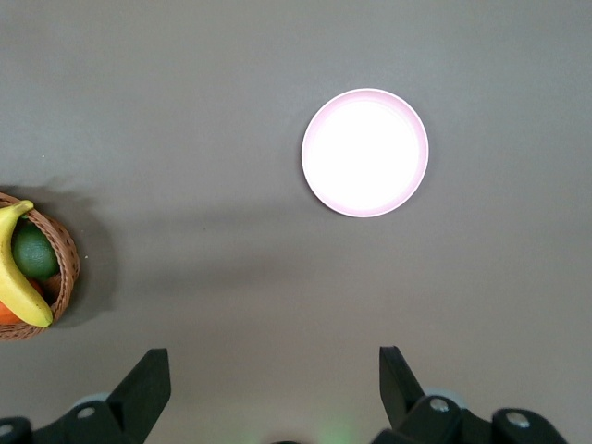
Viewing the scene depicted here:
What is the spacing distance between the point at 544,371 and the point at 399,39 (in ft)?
2.079

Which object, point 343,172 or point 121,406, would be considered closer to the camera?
point 121,406

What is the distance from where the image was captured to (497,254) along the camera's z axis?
605 mm

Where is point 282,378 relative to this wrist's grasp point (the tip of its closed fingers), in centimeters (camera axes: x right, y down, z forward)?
(-1.8, 22.6, 49.3)

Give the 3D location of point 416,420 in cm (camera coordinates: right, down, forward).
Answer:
(3.3, 5.4, 9.8)

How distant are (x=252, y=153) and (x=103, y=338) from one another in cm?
43.3

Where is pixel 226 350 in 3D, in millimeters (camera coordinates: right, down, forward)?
(-131, 230, 647)

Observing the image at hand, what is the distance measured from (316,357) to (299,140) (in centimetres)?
38.5

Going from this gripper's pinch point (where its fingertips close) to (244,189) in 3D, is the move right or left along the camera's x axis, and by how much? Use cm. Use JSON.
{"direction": "left", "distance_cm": 7.7}

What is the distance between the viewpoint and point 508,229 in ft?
1.958

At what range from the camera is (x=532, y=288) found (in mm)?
616

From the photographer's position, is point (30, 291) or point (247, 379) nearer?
point (30, 291)

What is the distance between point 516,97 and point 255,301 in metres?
0.539

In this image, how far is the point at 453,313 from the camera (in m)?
0.626

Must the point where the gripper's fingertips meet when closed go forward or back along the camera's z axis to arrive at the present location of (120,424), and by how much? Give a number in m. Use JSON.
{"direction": "back", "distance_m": 0.053}

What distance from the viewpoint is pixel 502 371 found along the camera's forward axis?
25.49 inches

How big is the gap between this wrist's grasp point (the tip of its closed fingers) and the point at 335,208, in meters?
0.425

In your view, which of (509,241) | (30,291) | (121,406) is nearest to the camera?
(121,406)

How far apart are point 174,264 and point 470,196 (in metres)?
0.511

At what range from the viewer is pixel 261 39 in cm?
54.5

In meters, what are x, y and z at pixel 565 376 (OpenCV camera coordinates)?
(0.489, 0.281, 0.648)

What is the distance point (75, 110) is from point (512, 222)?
2.425 ft

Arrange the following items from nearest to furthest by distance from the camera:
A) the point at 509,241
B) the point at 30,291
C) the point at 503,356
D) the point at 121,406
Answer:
the point at 121,406 → the point at 30,291 → the point at 509,241 → the point at 503,356

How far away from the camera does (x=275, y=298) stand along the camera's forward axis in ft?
2.055

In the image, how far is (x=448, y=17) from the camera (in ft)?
1.755

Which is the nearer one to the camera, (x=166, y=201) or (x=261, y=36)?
(x=261, y=36)

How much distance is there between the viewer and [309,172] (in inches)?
22.23
